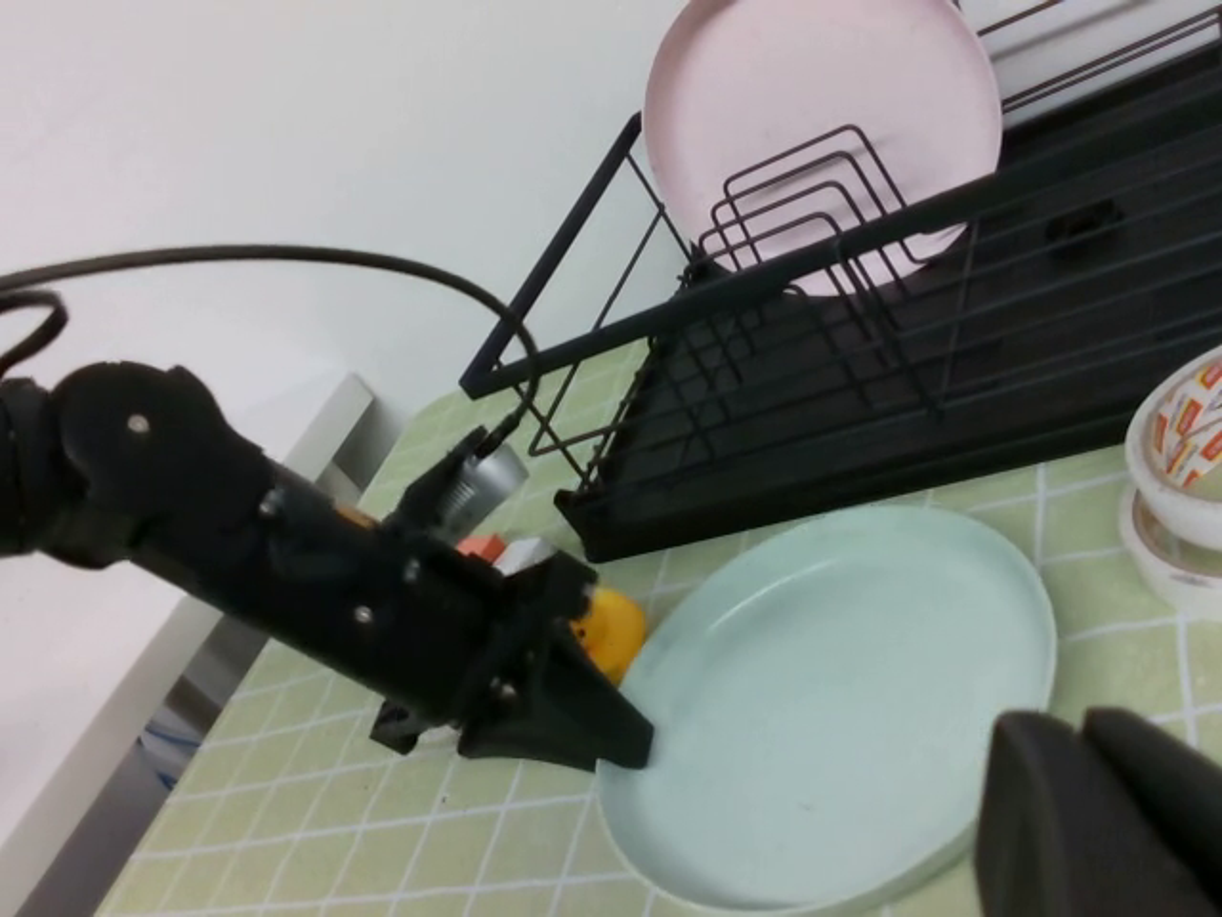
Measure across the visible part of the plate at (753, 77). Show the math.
True span ≈ 18.0 cm
Opposite edges: (650, 158), (977, 42)
Span in pixels = √((977 - 650)² + (158 - 42)²) = 347 px
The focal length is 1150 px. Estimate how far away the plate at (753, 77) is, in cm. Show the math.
Distance from the camera = focal length × true span / span in pixels = 1150 × 18.0 / 347 = 59.7 cm
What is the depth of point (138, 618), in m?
0.887
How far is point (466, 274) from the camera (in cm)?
91.2
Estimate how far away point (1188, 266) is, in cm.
50.1
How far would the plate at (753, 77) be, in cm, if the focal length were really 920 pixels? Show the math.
Distance from the camera = focal length × true span / span in pixels = 920 × 18.0 / 347 = 47.7 cm
